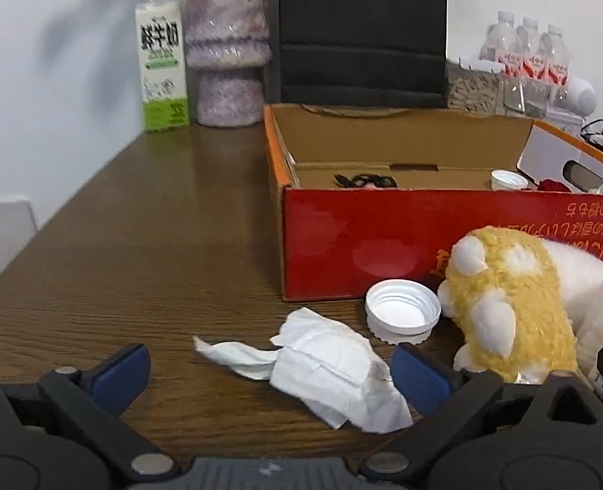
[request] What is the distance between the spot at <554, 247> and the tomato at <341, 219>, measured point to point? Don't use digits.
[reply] not found
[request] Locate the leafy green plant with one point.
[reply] not visible
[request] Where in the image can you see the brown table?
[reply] <146, 263>
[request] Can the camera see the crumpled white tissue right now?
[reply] yes
